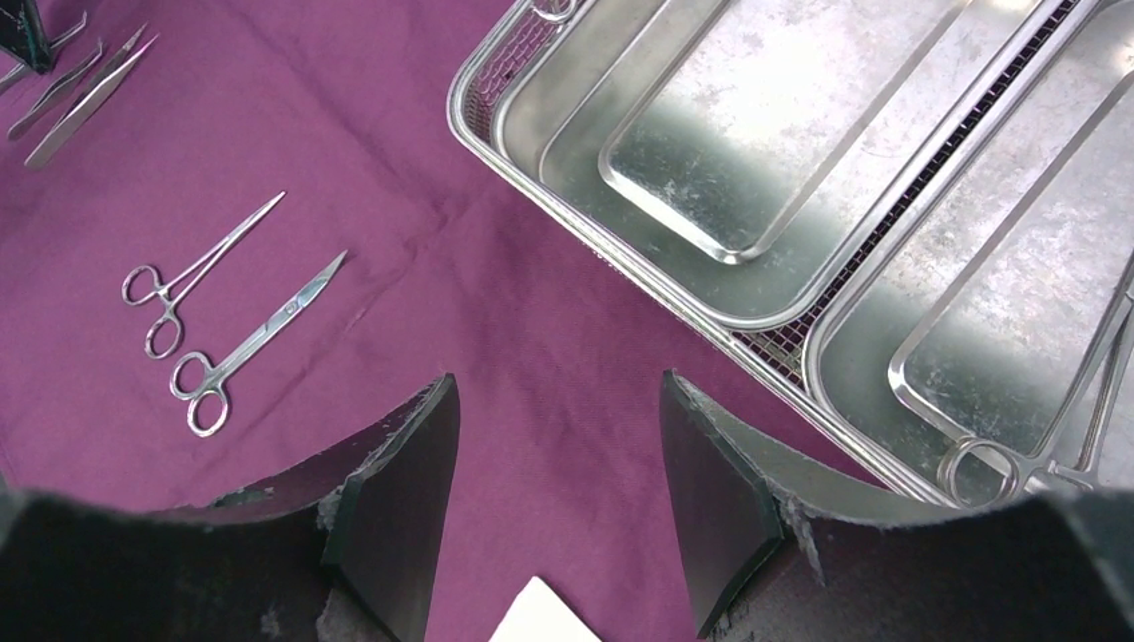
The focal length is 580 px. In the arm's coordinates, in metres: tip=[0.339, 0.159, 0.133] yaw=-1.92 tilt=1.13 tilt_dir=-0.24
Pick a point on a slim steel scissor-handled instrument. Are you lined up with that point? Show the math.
Slim steel scissor-handled instrument: at (159, 293)
Going straight down, the gripper lands at: (624, 418)
Gap right in the picture ≈ -0.283 m
Gap up in the picture ≈ 0.080 m
Picture right, in the arm's axes = (cos(yaw), sin(yaw)) = (cos(-1.92), sin(-1.92)) = (-0.342, -0.940)
Picture up, in the arm's axes = (-sin(yaw), cos(yaw)) = (0.940, -0.342)
Move = gap right * picture right + gap up * picture up = -0.283 * (-0.342, -0.940) + 0.080 * (0.940, -0.342) = (0.172, 0.239) m
Target = tip + move = (0.339, 0.159) + (0.172, 0.239) = (0.511, 0.398) m
Distance to move = sqrt(0.172^2 + 0.239^2) = 0.294 m
Lined up (within 0.02 m)? 0.294 >= 0.02, so no
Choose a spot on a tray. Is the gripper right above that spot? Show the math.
Tray: at (955, 341)
Going straight down, the gripper lands at: (624, 418)
Gap right in the picture ≈ 0.136 m
Gap up in the picture ≈ 0.026 m
Picture right, in the arm's axes = (cos(yaw), sin(yaw)) = (cos(-1.92), sin(-1.92)) = (-0.342, -0.940)
Picture up, in the arm's axes = (-sin(yaw), cos(yaw)) = (0.940, -0.342)
Move = gap right * picture right + gap up * picture up = 0.136 * (-0.342, -0.940) + 0.026 * (0.940, -0.342) = (-0.022, -0.137) m
Target = tip + move = (0.339, 0.159) + (-0.022, -0.137) = (0.317, 0.022) m
Distance to move = sqrt((-0.022)^2 + (-0.137)^2) = 0.139 m
Lined up (within 0.02 m)? 0.139 >= 0.02, so no
